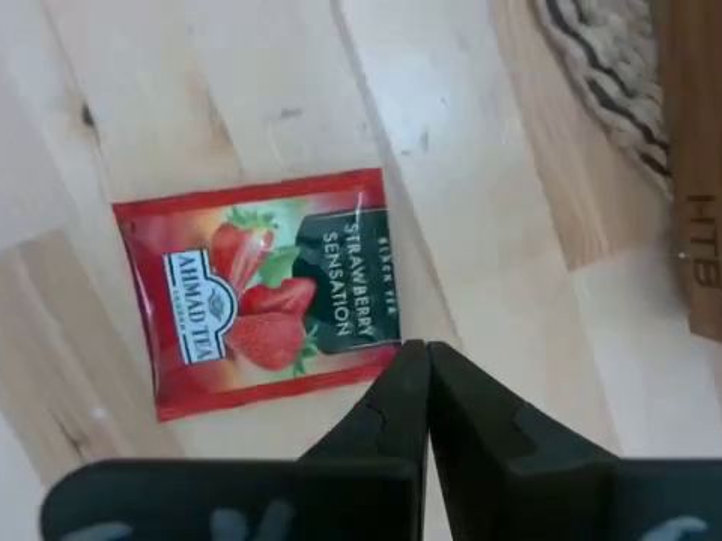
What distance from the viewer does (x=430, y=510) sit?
0.166 m

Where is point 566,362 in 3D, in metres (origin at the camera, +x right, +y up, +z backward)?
(0.072, -0.032, -0.167)

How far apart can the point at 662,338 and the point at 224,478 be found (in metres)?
0.182

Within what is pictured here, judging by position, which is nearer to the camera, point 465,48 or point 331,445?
point 331,445

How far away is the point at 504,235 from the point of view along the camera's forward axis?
0.158 meters

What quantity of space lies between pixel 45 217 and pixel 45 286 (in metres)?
0.019

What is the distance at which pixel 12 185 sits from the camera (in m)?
0.134

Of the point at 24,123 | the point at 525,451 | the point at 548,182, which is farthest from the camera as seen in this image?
the point at 548,182

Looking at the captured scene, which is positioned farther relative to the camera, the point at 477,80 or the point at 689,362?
the point at 689,362

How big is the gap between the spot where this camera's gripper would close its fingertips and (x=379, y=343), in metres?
0.043

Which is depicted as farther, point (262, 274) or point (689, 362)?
point (689, 362)

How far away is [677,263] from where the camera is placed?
0.166m

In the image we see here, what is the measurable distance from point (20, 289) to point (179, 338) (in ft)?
0.149

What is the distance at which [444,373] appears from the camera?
0.283 ft

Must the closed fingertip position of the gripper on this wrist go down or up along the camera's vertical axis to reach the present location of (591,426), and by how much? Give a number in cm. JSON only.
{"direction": "down", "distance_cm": 3.7}

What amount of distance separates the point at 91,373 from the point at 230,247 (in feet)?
0.181

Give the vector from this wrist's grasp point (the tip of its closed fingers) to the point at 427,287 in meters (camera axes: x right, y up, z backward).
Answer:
(0.007, 0.014, -0.047)

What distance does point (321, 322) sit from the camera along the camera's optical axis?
0.478ft

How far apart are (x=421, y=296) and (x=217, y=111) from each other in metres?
0.082

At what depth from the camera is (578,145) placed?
0.516 ft

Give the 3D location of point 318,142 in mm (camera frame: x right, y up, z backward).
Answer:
(-12, 38, -145)

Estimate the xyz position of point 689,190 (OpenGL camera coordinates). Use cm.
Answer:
(10.7, 2.6, -15.3)

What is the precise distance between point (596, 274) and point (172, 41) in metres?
0.151

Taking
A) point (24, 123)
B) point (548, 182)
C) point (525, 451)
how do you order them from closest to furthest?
point (525, 451)
point (24, 123)
point (548, 182)

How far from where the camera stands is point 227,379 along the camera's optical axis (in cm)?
14.4

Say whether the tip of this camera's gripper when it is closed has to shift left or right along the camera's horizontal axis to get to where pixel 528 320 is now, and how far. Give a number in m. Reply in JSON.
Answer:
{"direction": "right", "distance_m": 0.042}

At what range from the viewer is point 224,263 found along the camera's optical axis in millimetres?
139
